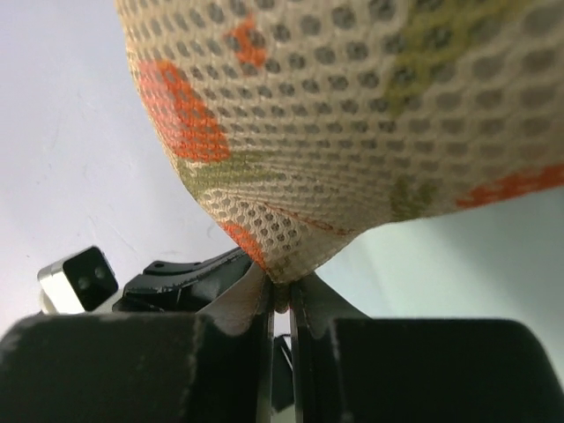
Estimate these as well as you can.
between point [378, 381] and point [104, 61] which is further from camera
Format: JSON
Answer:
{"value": "point [104, 61]"}
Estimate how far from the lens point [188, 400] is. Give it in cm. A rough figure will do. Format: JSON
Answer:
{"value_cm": 3}
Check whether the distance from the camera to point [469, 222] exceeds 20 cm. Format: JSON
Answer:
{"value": false}
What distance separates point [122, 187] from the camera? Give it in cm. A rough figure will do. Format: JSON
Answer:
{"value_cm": 67}
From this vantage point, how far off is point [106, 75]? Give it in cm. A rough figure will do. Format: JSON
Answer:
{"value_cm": 64}
